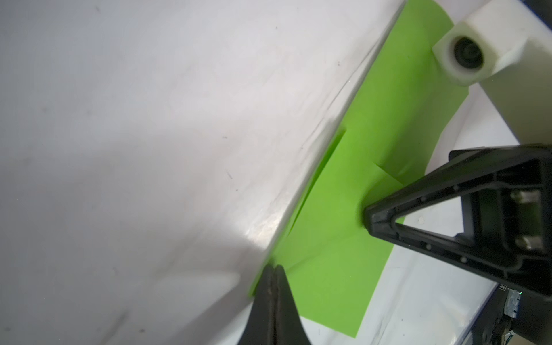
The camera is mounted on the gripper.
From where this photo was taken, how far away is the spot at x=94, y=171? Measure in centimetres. The spot at x=94, y=171 is at a depth of 6.3 cm.
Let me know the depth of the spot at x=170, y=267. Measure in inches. Measured from the camera, the spot at x=170, y=267 is 3.0 in away.
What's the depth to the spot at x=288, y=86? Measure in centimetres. Along the camera's viewing axis, the spot at x=288, y=86 is 9.0 cm out.
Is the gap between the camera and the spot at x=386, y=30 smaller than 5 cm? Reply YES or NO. NO
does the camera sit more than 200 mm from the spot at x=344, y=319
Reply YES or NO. NO
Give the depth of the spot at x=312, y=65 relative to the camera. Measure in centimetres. Seen from the camera, the spot at x=312, y=65 lies at a depth of 9.5 cm.
